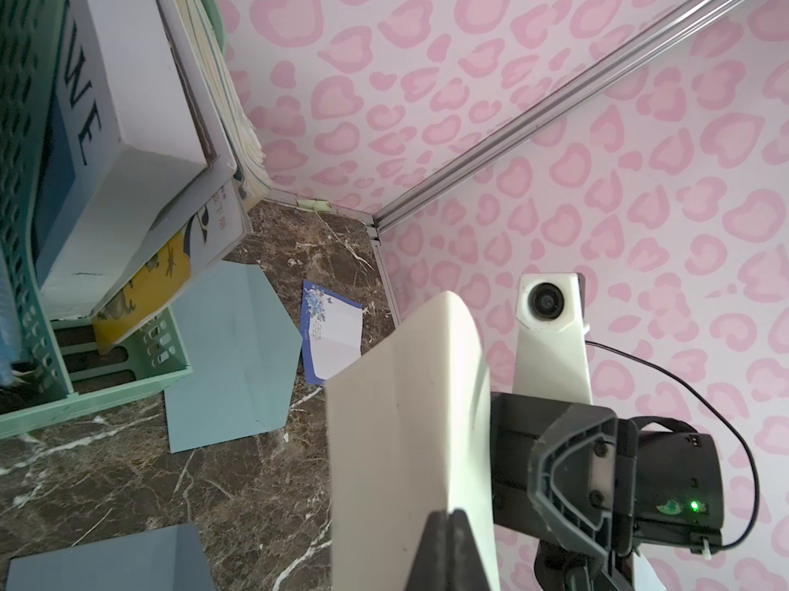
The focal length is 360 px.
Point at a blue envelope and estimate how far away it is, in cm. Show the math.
Pixel: (241, 339)
Edge pixels: (227, 440), (241, 265)
Size in pixels = √((241 - 227)² + (440 - 265)²) = 176 px
Actual size ≈ 21.9 cm
Distance from the camera = focal length · actual size / size in pixels = 360 · 21.9 / 176 = 44.8 cm
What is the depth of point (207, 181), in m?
0.233
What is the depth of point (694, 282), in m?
0.573
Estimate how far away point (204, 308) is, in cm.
44.7
